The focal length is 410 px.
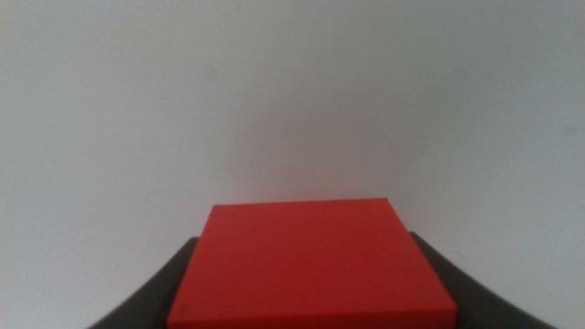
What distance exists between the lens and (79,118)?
135 millimetres

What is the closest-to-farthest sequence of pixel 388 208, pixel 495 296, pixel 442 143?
1. pixel 495 296
2. pixel 388 208
3. pixel 442 143

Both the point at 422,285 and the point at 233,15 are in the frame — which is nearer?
the point at 422,285

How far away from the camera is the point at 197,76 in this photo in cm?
13.3

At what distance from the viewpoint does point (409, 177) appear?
14.6 cm

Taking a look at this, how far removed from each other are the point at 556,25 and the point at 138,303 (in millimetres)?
146

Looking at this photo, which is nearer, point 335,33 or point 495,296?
point 495,296

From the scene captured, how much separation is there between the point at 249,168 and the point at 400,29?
6.7cm

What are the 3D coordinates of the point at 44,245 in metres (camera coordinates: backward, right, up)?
(-0.147, -0.089, -0.028)

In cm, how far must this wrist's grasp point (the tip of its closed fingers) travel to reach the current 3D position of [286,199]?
3.3

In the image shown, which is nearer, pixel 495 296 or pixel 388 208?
pixel 495 296

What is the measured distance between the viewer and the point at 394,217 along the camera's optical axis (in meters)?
0.118

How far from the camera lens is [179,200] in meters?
0.144

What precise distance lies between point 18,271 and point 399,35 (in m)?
0.156

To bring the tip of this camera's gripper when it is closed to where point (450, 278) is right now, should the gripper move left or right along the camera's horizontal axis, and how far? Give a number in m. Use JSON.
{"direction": "right", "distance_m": 0.029}

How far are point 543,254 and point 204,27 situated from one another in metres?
0.146

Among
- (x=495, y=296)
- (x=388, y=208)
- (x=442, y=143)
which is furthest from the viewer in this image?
(x=442, y=143)

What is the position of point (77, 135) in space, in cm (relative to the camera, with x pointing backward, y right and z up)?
(-13.6, -7.2, 1.0)

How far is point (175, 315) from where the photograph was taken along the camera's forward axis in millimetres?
77

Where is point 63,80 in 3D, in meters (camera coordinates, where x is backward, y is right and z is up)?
(-0.131, -0.074, 0.027)

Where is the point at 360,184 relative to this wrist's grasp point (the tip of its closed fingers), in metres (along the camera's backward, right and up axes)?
(-0.027, 0.019, 0.022)

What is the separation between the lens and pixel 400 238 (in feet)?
0.348

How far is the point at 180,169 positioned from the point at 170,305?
6.5 cm

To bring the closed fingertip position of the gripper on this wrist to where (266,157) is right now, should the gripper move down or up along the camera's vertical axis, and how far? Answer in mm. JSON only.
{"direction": "up", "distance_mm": 32}

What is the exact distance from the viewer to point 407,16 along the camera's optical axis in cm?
13.2

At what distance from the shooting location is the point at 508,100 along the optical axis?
0.141m

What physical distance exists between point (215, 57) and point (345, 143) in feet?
0.168
